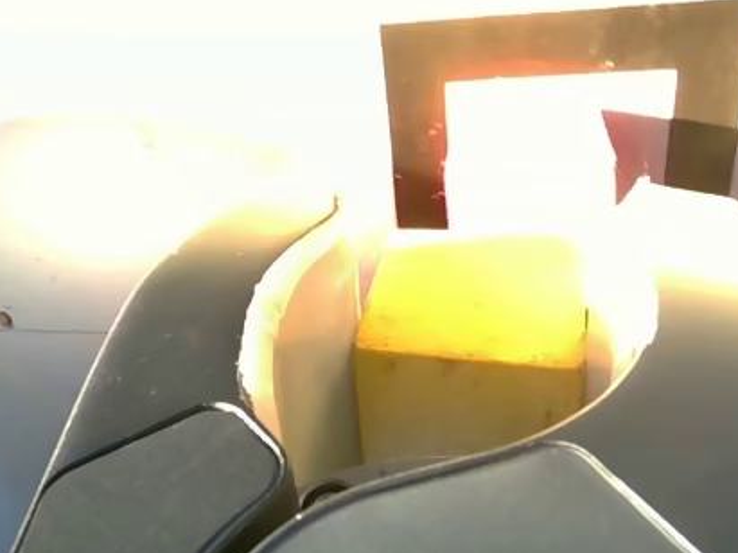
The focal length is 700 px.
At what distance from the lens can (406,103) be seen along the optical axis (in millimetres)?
202

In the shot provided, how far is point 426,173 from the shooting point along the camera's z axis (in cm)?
21.3

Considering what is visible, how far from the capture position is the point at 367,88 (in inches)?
7.92

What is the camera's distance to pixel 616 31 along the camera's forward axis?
18.2cm

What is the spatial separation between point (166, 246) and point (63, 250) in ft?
0.14

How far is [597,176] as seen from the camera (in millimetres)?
204

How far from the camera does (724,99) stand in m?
0.19

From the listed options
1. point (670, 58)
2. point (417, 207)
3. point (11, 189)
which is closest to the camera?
point (670, 58)

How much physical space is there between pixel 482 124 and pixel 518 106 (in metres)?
0.01

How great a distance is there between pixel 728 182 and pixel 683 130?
21 millimetres

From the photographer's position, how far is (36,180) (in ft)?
0.78

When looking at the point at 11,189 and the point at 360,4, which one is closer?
the point at 360,4

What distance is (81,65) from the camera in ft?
0.69

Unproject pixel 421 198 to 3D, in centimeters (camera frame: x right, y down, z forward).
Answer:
(1.6, -2.4, 21.8)

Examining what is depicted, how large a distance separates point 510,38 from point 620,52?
0.095 ft

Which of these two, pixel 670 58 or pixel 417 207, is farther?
pixel 417 207

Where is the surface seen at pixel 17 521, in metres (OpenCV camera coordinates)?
(-0.180, 0.125, 0.357)

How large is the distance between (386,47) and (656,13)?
0.07 m

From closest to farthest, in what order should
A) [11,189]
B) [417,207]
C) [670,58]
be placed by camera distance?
1. [670,58]
2. [417,207]
3. [11,189]

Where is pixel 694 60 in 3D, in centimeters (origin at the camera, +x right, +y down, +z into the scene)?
(8.5, -5.7, 18.3)

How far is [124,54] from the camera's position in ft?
0.68

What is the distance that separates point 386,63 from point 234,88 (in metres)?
0.05

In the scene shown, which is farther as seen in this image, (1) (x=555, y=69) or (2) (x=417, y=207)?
(2) (x=417, y=207)
